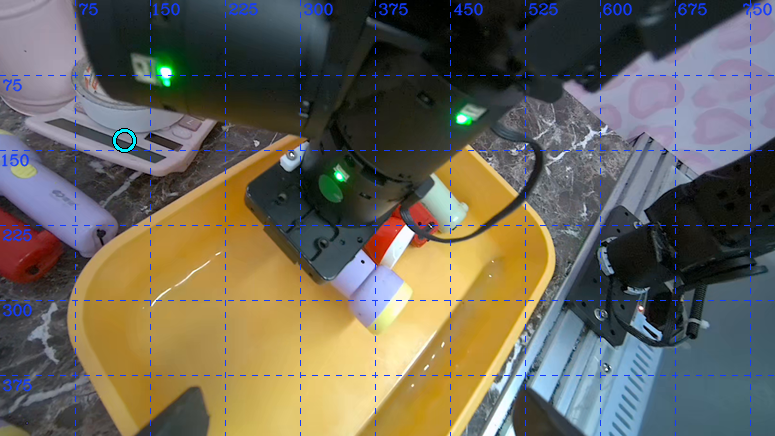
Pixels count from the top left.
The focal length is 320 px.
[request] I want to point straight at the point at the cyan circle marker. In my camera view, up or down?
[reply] That's a move up.
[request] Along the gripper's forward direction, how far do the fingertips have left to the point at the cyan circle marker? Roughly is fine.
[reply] Roughly 23 cm ahead of the tips.
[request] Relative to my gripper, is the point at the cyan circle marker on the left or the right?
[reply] From what I can see, left.
